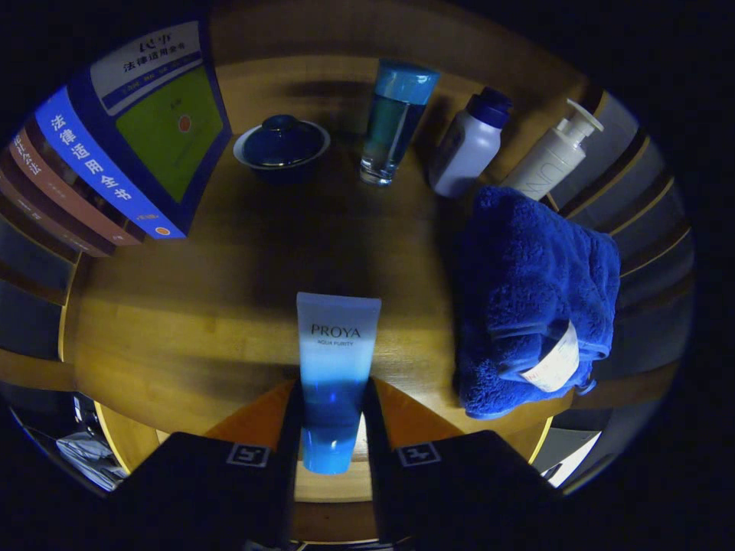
Q: 50 millimetres: is the held tube farther than that from the camera? (Y/N)
A: Y.
Q: What's the z-distance of the folded towel from the camera in millimeters? No need to be exact.
A: 110 millimetres.
